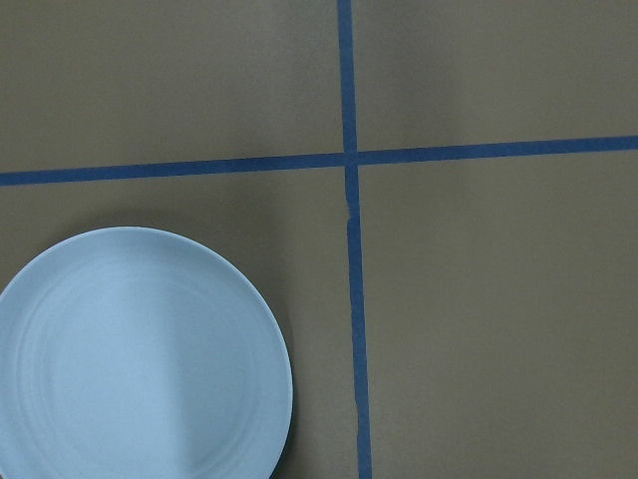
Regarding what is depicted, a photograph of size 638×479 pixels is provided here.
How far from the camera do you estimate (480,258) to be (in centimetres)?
34.0

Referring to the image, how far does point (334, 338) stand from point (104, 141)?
22.9 cm

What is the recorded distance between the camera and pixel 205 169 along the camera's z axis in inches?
13.62

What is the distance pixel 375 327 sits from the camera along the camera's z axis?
344 millimetres

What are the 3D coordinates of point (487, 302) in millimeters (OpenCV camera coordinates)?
(124, 48, 341)

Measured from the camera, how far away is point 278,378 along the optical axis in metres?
0.33

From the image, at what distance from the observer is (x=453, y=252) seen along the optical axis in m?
0.34

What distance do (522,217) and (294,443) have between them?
241 mm

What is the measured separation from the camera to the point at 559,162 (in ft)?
1.10

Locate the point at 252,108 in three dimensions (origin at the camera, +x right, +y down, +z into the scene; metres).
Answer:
(-0.050, -0.096, 0.343)

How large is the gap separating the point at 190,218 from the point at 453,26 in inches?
9.44

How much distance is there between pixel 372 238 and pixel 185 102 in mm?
172

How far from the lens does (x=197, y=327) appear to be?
34.7 cm

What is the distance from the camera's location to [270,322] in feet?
1.08

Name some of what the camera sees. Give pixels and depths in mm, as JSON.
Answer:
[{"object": "blue plate", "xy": [141, 360], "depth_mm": 350}]
